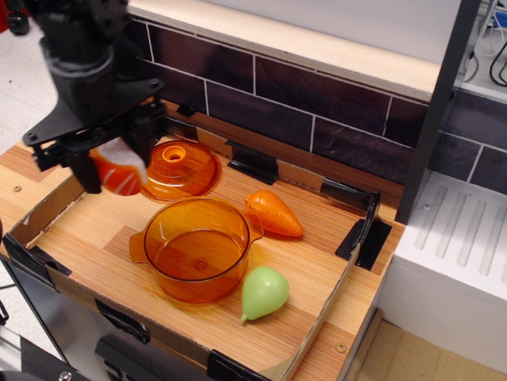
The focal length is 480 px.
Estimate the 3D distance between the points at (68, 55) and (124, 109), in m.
0.06
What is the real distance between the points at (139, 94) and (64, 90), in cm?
5.0
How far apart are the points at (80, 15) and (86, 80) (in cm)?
4.6
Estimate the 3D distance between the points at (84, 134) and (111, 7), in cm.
9.8
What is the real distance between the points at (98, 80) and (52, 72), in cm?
2.7
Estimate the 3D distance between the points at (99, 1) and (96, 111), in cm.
7.7
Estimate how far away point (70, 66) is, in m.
0.29
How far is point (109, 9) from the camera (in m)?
0.28
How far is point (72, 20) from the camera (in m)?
0.26
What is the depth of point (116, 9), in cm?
28.4
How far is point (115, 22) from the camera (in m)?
0.28
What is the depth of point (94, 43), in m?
0.28
